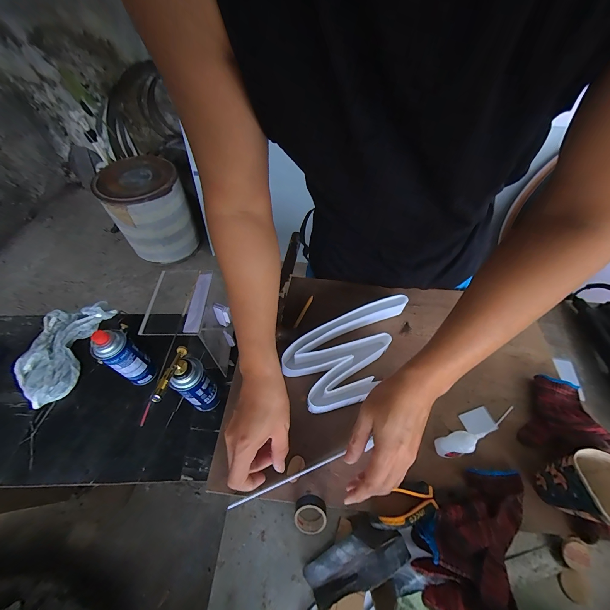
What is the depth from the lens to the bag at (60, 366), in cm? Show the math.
Opposite edges: (103, 301), (34, 409)
True span parallel to the image plane: about 33.0 cm
Apparent span = sqrt((103 - 34)^2 + (409 - 301)^2) = 128 px
Focal length: about 280 px
Distance from the camera = focal length * true span / apparent span = 280 * 33.0 / 128 = 72.2 cm
